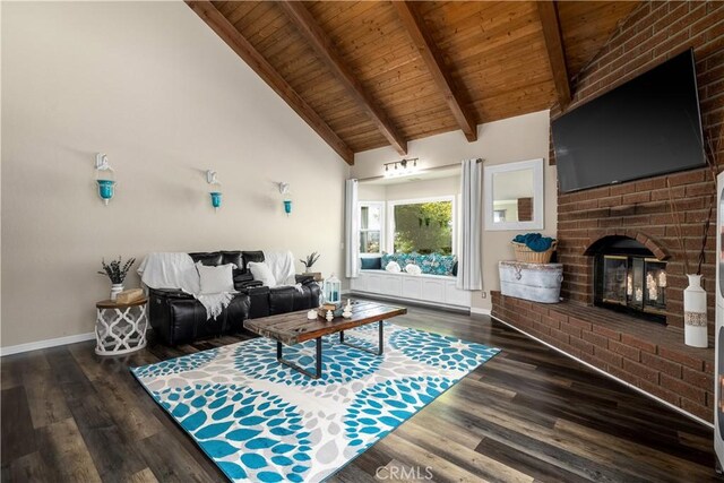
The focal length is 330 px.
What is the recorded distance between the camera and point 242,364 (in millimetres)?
2959

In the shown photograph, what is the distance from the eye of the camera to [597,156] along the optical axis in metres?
3.24

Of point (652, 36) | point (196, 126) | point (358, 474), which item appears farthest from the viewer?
point (196, 126)

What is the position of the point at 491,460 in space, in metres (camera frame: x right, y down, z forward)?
(0.67, 1.14, 1.71)

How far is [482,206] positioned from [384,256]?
2438 millimetres

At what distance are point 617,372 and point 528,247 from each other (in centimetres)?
172

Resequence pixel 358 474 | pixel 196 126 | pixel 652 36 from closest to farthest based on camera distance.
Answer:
pixel 358 474
pixel 652 36
pixel 196 126

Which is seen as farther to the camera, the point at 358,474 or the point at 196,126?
the point at 196,126

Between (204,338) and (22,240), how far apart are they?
200cm

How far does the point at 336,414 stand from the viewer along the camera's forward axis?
213 cm

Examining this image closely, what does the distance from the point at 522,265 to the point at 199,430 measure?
372 centimetres

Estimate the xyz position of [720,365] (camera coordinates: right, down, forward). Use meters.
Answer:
(1.75, 0.61, 1.62)

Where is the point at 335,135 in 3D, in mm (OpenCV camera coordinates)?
(-512, -2047, 6352)

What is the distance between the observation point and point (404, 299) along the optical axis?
605 cm

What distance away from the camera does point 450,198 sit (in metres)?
6.55

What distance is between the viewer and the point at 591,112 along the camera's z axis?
10.5 ft

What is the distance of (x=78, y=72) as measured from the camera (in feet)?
11.8

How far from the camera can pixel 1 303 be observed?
3207mm

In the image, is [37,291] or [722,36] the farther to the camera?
[37,291]

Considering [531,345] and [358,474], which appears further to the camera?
[531,345]

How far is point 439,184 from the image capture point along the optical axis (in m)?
6.68

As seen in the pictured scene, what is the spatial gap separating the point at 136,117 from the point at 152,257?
1724 millimetres

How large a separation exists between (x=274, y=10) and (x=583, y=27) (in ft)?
11.9
